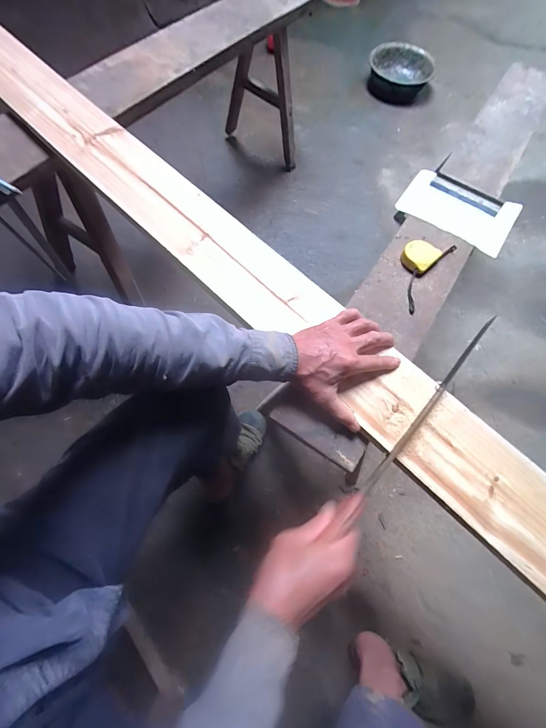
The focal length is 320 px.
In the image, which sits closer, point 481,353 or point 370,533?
point 370,533

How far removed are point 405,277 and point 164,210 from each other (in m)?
0.42

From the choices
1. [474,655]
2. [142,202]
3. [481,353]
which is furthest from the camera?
[481,353]

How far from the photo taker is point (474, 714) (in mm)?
651

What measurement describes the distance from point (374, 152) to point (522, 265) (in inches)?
30.69

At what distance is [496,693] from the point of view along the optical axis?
2.192 feet

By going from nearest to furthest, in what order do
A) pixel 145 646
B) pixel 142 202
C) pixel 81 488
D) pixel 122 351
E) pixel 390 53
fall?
1. pixel 122 351
2. pixel 81 488
3. pixel 142 202
4. pixel 145 646
5. pixel 390 53

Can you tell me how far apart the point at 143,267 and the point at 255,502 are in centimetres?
71.3

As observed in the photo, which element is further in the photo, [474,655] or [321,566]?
[474,655]

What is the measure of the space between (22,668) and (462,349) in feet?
3.90

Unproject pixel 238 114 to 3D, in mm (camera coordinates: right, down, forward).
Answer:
(-135, -994, 1262)

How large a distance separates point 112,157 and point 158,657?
3.109ft

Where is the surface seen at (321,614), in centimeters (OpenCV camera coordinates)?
(11.4, 58.3, 73.8)

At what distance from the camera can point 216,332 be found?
1.182 ft

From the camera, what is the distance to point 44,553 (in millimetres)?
360

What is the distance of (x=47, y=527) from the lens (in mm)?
362

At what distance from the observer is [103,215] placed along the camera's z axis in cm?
74.9

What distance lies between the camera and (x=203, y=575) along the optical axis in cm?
73.8

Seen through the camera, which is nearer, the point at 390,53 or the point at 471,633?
the point at 471,633

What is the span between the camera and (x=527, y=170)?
139.5 cm

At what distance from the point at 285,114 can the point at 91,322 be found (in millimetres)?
1195

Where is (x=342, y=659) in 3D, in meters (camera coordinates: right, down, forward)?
(0.154, 0.651, 0.699)

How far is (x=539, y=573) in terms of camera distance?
369 mm
